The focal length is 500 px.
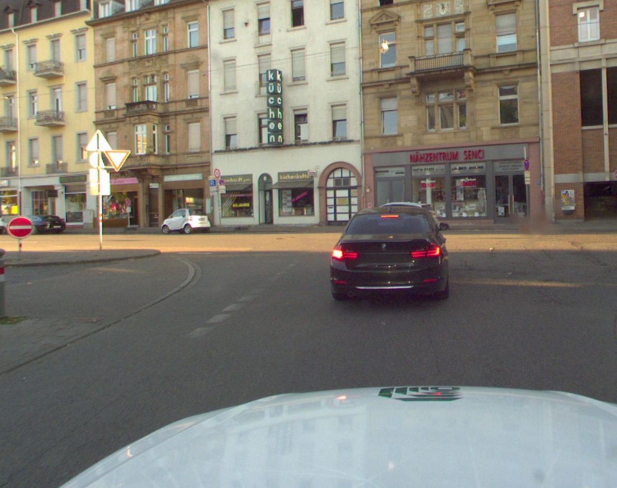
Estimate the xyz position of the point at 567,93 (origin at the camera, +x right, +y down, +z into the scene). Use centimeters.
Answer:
(1356, -776, 2352)

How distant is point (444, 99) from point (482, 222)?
28.3 ft

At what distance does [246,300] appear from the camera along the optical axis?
8458 millimetres

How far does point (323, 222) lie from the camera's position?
32009mm

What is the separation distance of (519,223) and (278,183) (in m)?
15.6

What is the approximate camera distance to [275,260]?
13.8 m

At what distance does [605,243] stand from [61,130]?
4318cm

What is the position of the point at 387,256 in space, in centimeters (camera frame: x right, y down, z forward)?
(112, 17, 685)

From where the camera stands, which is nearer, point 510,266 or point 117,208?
point 510,266

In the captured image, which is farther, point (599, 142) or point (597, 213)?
point (597, 213)

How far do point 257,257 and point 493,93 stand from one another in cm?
1769

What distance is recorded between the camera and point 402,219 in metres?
7.00

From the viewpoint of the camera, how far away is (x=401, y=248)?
6.79m

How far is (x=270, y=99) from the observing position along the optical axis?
32.2 metres

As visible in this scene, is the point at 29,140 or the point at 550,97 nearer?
the point at 550,97

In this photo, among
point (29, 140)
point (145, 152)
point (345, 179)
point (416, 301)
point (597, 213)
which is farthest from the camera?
point (29, 140)

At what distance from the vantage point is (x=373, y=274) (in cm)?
695

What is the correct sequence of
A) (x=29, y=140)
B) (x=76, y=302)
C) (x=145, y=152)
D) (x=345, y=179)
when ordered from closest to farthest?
1. (x=76, y=302)
2. (x=345, y=179)
3. (x=145, y=152)
4. (x=29, y=140)

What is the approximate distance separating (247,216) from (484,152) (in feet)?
54.6

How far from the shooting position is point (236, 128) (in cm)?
3527

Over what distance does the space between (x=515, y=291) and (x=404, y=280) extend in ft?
7.19

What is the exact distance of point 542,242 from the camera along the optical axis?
45.2 feet

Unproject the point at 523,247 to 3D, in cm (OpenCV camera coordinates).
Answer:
(589, 13, 1280)
